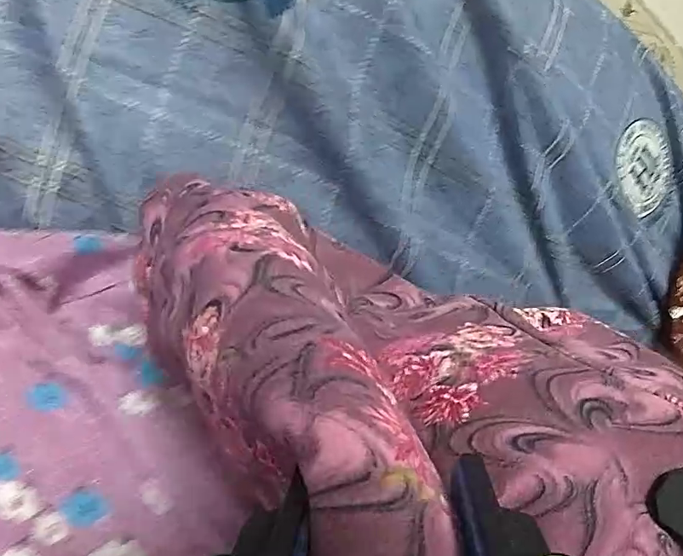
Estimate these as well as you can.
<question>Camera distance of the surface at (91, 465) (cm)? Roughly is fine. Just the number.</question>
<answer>25</answer>
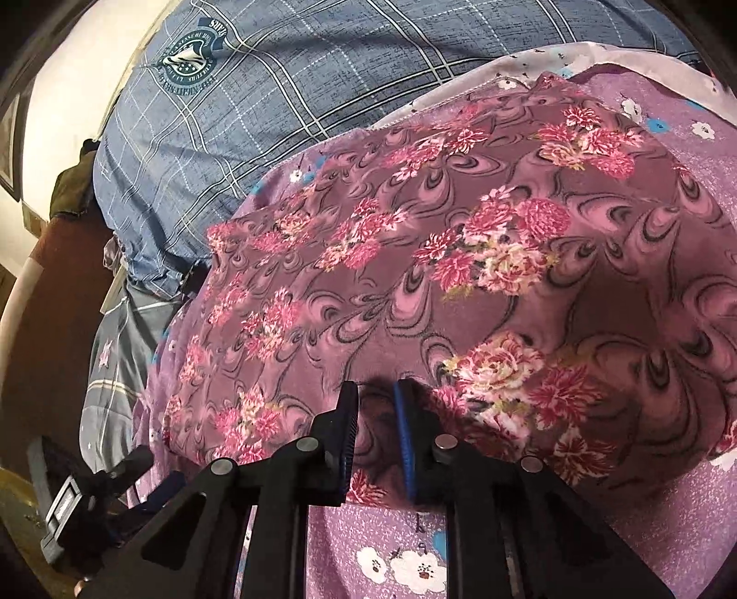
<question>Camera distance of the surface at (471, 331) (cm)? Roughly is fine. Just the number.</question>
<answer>10</answer>
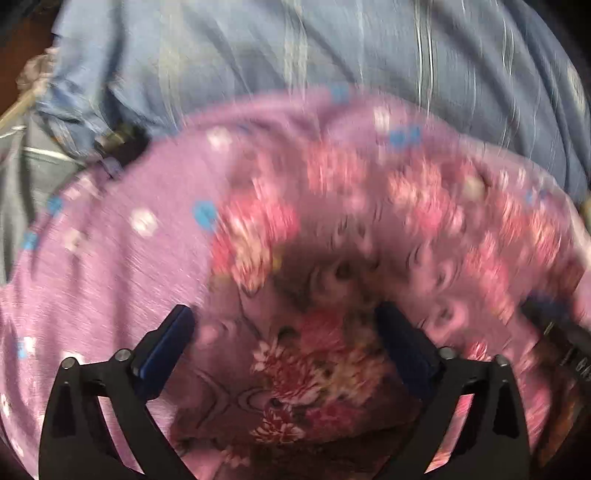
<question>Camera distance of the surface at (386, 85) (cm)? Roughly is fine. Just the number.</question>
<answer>18</answer>
